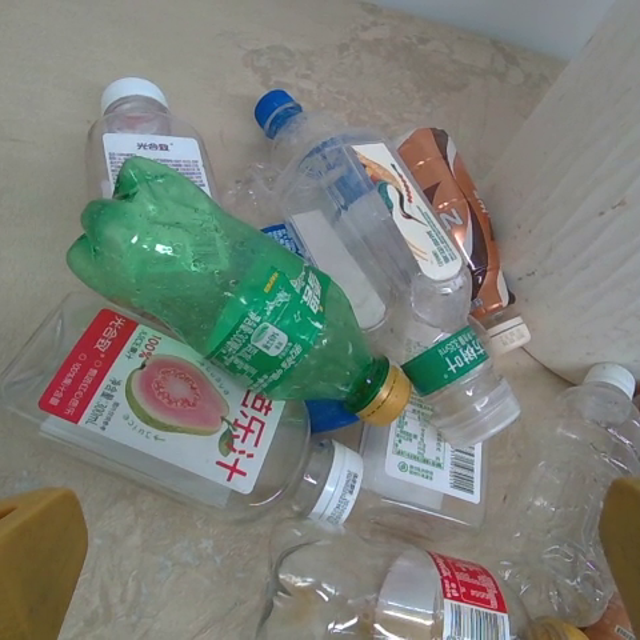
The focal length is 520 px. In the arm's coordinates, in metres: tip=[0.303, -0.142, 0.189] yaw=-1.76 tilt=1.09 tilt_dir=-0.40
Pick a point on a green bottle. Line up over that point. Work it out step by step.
Green bottle: at (232, 300)
Spot straight below the gripper: (189, 596)
Error right in the image ≈ -0.013 m (as if seen from straight overhead; perspective puts the point's pixel right of the landing spot)
Error up in the image ≈ 0.094 m
Image right, in the arm's axes = (cos(yaw), sin(yaw)) = (cos(-1.76), sin(-1.76)) = (-0.188, -0.982)
Image up, in the arm's axes = (-sin(yaw), cos(yaw)) = (0.982, -0.188)
Move = error right × image right + error up × image up = -0.013 × (-0.188, -0.982) + 0.094 × (0.982, -0.188) = (0.095, -0.005) m
Goal = tip + move = (0.303, -0.142) + (0.095, -0.005) = (0.398, -0.147) m
Length of the move = √(0.095² + (-0.005)²) = 0.095 m
Lined up before moving (within 0.02 m)? 0.095 ≥ 0.02, so no
